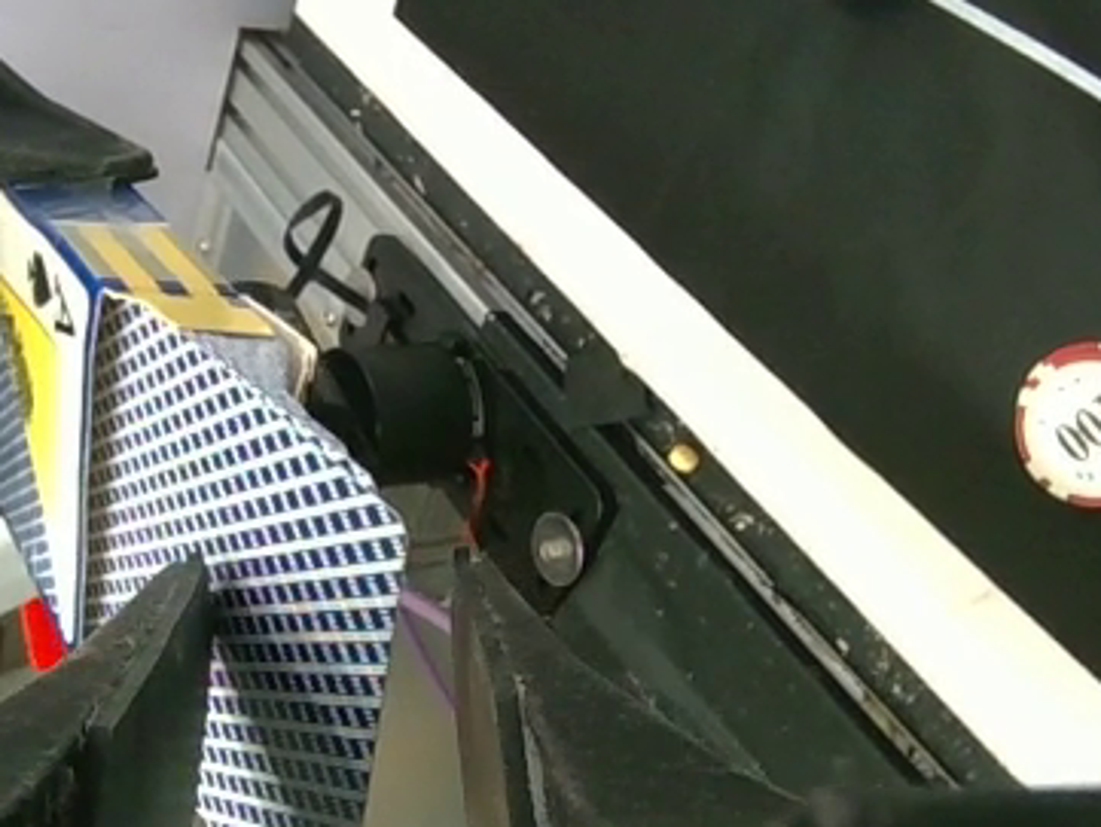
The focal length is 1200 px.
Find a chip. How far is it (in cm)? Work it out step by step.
Pixel: (1099, 428)
Endpoints: (1097, 343), (1097, 508)
Span in pixels = 508 − 343 = 165 px
Real span ≈ 4.2 cm
Distance = focal length × real span / span in pixels = 1200 × 4.2 / 165 = 30.5 cm
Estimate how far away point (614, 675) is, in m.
0.471
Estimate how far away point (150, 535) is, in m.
0.164
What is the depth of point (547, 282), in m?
0.493
